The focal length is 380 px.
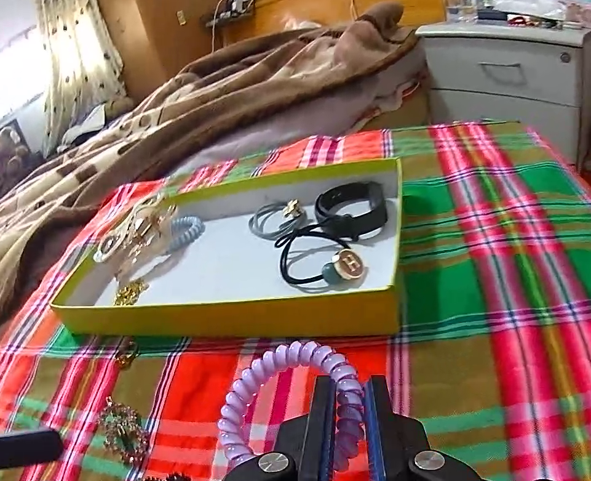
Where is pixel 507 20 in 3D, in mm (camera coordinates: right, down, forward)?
(514, -601, 752)

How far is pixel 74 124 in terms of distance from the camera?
2230 millimetres

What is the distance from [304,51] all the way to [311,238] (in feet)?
3.303

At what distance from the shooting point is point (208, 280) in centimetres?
27.8

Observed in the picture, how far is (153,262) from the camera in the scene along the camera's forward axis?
13.01 inches

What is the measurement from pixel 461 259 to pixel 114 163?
2.086 feet

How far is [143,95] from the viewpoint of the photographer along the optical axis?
7.380 feet

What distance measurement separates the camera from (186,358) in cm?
21.9

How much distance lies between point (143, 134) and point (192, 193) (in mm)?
731

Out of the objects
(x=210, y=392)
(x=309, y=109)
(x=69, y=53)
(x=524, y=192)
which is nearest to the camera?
(x=210, y=392)

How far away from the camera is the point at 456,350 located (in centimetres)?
17.0

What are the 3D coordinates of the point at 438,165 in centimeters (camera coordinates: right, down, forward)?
(12.9, -7.1, 32.6)

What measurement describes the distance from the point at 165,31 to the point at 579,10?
193.5 centimetres

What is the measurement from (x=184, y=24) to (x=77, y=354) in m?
2.123

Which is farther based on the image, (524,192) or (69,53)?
(69,53)

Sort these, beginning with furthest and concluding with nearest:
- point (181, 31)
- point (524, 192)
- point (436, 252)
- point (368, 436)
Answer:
point (181, 31) → point (524, 192) → point (436, 252) → point (368, 436)

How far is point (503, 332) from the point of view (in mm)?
167

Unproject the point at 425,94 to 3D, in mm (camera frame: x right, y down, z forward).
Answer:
(327, -393, 903)

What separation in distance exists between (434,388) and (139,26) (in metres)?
2.293

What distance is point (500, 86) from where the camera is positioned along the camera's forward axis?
72.6cm

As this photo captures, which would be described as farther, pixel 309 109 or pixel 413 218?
pixel 309 109

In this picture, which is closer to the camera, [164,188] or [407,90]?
[164,188]

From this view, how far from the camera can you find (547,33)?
0.585 metres
